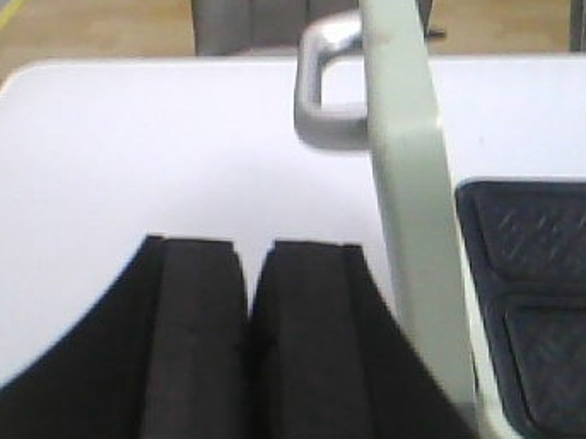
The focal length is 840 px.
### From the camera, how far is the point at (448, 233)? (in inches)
14.2 in

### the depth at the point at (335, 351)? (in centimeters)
9.2 cm

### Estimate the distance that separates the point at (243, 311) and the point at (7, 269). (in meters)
0.600 m

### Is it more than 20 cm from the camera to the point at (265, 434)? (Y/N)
N

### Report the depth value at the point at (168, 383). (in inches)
3.4 in

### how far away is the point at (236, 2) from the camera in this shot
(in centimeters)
158.4 cm

